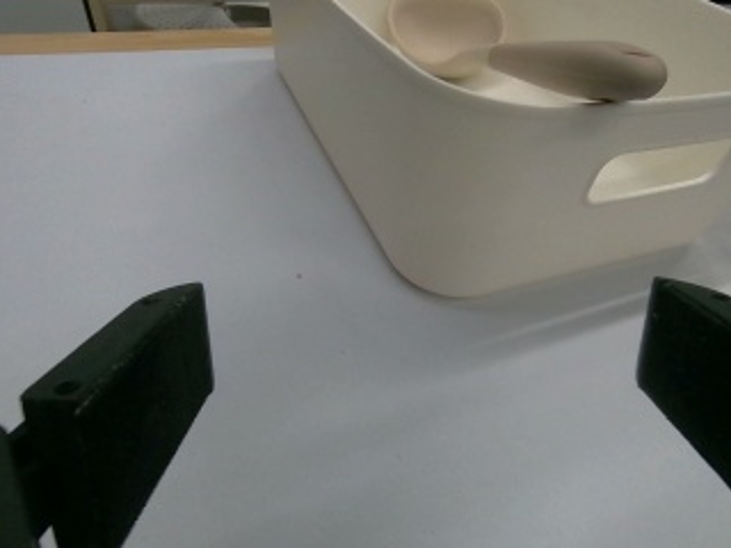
Prompt: distance the bin at (505,195) and the spoon at (560,67)
Response: Roughly 4.2cm in a straight line.

Prompt: distance camera the bin at (505,195)
Response: 16.7cm.

Prompt: The spot at pixel (277,83) and the spot at pixel (380,444): which one is nearer to the camera?
Response: The closer one is the spot at pixel (380,444).

